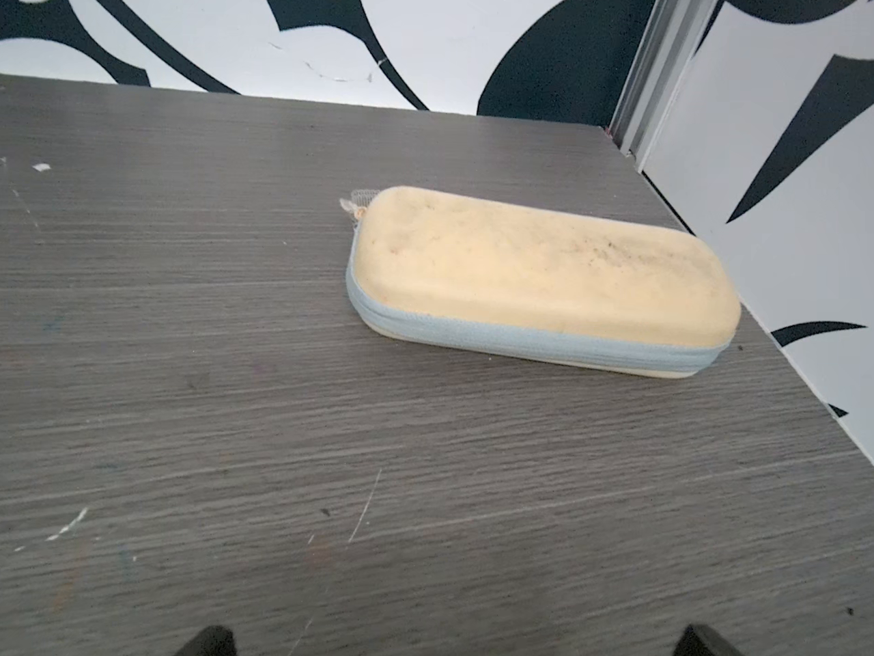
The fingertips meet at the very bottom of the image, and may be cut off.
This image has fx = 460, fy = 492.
forward distance from the gripper tips along the tool axis to the beige pencil case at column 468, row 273 = 12.9 cm
gripper-frame in-plane end effector move to the beige pencil case = 0.6 cm right / 4.0 cm up
